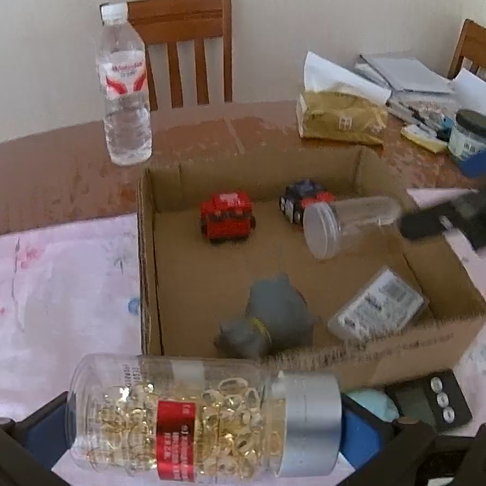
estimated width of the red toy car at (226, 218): 5.0 centimeters
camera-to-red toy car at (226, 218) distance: 37.8 centimeters
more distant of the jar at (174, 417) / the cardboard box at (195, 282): The cardboard box
